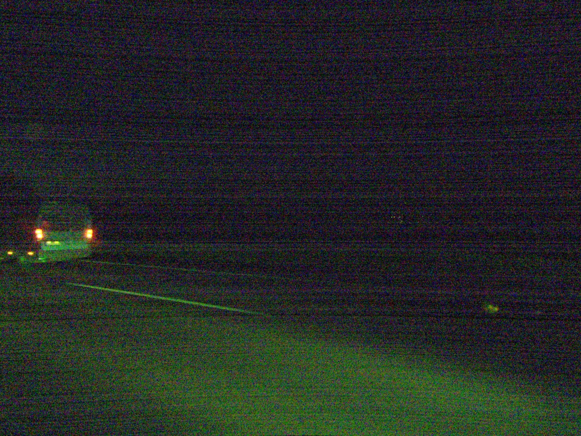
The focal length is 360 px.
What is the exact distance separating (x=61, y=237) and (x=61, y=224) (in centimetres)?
44

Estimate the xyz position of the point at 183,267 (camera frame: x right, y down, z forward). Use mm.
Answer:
(-4086, 1812, 13731)

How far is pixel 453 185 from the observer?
83.9ft

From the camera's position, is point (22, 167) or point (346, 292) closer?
point (346, 292)

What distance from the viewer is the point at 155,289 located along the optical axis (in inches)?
345

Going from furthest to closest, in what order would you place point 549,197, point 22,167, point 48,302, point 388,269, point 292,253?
1. point 22,167
2. point 549,197
3. point 292,253
4. point 388,269
5. point 48,302

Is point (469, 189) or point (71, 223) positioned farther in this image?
point (469, 189)

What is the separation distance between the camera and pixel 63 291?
8.74 m

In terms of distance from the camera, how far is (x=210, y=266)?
14.0m

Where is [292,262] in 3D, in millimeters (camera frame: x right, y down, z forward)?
(105, 1762, 14794)

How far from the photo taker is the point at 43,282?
32.6 feet

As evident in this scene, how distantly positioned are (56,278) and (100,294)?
3.67 metres

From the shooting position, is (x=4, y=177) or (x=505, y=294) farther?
(x=4, y=177)

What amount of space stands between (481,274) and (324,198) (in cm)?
3030

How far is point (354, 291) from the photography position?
8.46 m

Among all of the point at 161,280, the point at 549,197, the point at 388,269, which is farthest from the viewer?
the point at 549,197

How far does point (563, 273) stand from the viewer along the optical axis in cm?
1014

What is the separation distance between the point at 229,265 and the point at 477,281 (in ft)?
29.0

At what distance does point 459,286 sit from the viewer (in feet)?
30.1

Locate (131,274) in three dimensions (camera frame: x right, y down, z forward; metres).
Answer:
(-5.10, 1.76, 11.60)

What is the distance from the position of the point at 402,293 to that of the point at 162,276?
724 centimetres

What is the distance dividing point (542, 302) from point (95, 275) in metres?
12.1

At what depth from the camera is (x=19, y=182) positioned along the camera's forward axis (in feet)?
142
